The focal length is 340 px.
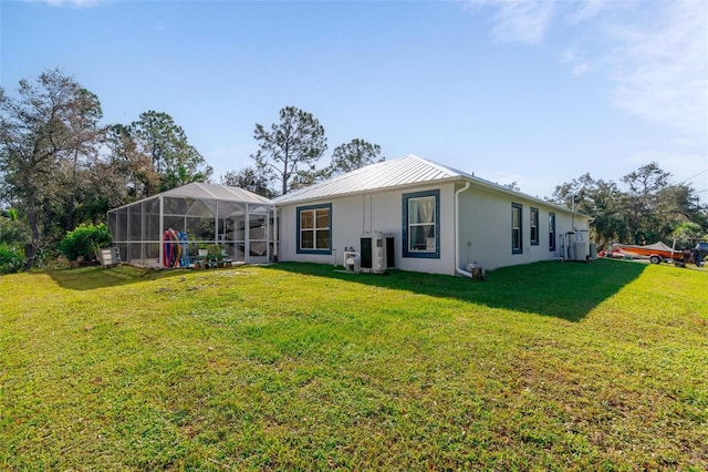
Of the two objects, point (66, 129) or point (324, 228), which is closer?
point (324, 228)

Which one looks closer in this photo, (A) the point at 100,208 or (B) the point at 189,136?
(A) the point at 100,208

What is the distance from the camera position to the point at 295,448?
2105mm

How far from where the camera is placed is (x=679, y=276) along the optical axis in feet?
35.7

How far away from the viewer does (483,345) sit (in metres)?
3.63

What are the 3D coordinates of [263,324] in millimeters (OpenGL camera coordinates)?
(-1179, -1150, -4441)

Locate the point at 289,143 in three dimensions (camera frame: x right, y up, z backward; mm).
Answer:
(-5145, 7344, -27000)

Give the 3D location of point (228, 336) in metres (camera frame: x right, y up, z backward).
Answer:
(-1.48, -1.18, -3.99)

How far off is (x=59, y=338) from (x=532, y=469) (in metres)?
5.07

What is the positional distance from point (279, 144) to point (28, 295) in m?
21.5

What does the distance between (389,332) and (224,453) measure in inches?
91.5

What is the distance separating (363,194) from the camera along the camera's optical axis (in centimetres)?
1009

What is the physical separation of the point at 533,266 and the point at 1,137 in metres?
20.4

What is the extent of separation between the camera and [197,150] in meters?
26.4

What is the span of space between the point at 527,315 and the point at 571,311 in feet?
2.72

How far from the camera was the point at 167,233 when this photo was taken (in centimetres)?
1077

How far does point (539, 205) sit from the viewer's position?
1323 centimetres

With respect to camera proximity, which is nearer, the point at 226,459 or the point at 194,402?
the point at 226,459

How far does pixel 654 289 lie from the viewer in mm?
7500

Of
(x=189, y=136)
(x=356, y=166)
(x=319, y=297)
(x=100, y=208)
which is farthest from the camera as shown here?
(x=356, y=166)

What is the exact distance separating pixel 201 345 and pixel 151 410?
1.22 metres

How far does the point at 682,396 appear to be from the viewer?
2.65m

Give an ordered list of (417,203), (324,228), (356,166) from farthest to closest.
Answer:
(356,166) > (324,228) > (417,203)
